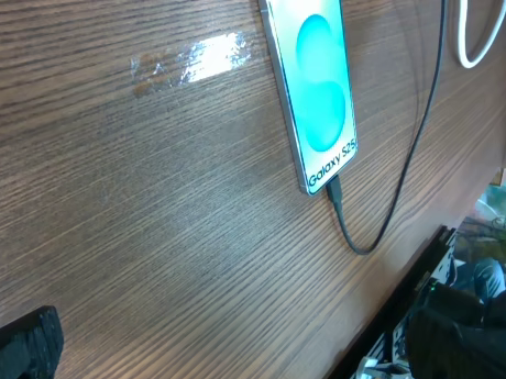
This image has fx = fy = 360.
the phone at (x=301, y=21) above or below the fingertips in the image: above
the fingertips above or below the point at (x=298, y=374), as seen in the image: above
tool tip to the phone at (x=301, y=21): 19 cm
